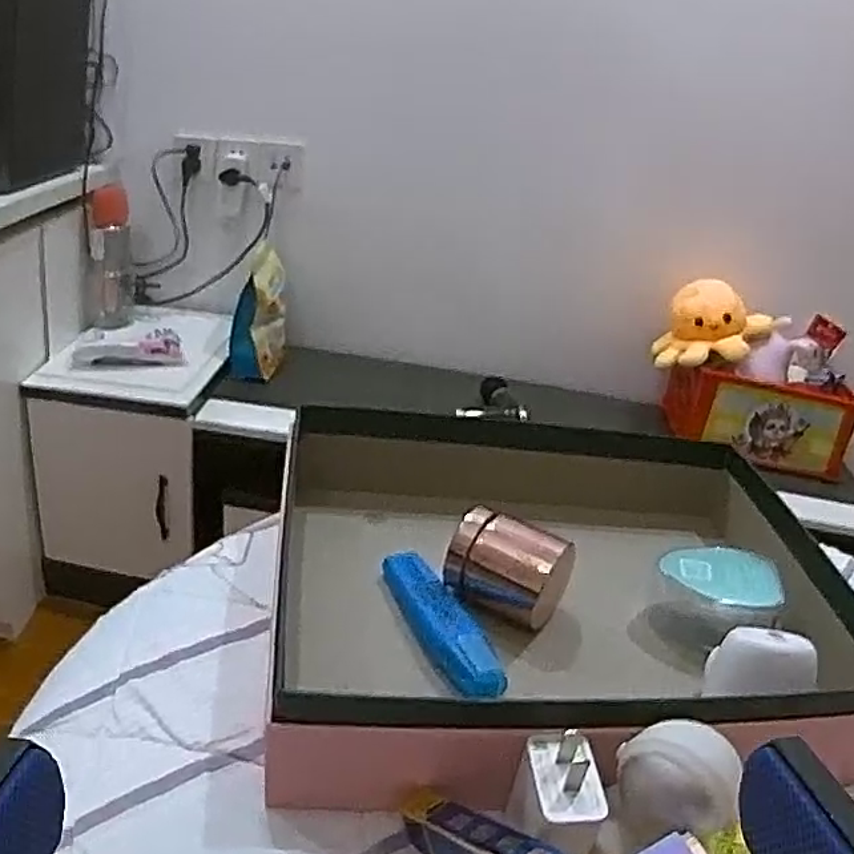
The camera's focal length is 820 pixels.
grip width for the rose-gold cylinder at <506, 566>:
5.8 centimetres
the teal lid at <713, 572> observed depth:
39.7 centimetres
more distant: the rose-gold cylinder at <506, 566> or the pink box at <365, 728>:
the rose-gold cylinder
